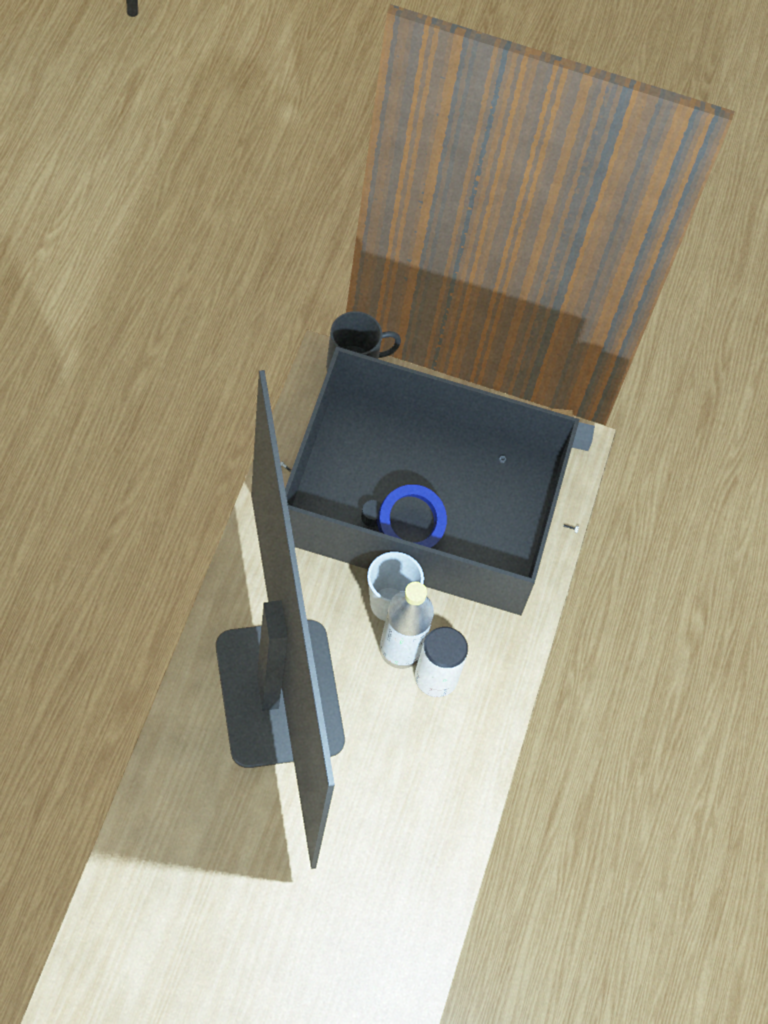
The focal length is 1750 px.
Could you check which is nearer to the camera, the monitor seen at (283, 665) or the cube seen at (583, 436)?
a. the monitor b. the cube
a

Estimate how far from the lens the can seen at (441, 661) is.
a. 8 ft b. 5 ft
a

What distance separates the bottle seen at (406, 626) from the camera?
a. 33 ft b. 4 ft c. 8 ft d. 16 ft
c

Work out how far point (538, 998) is from the camera's viewpoint.
a. 19 ft b. 11 ft c. 6 ft d. 34 ft
b

Looking at this photo, what's the depth of point (491, 509)?
a. 5 ft b. 9 ft c. 3 ft
b

Work out whether point (507, 487) or point (128, 431) is the more distant one.
a. point (507, 487) b. point (128, 431)
b

How far is point (748, 167) from me, looking through this camera?
a. 9 ft b. 14 ft
b

